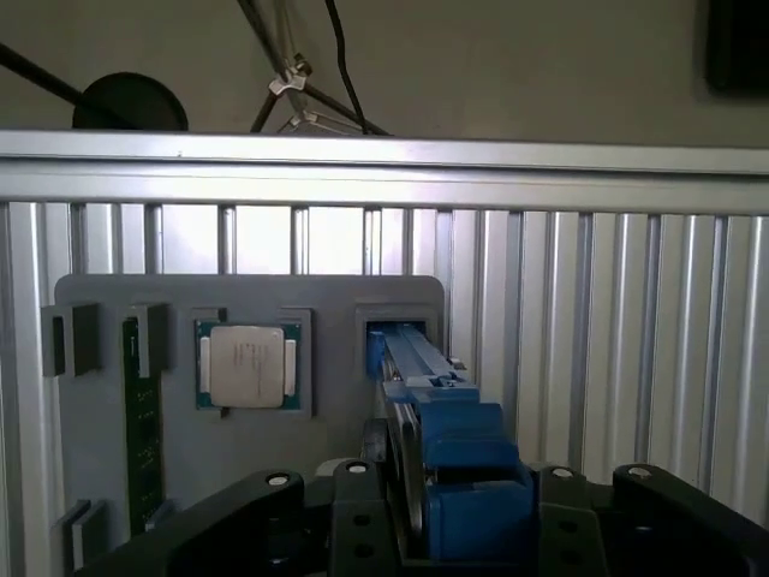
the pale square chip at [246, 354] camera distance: 23.9 centimetres.
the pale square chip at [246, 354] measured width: 3.7 centimetres.
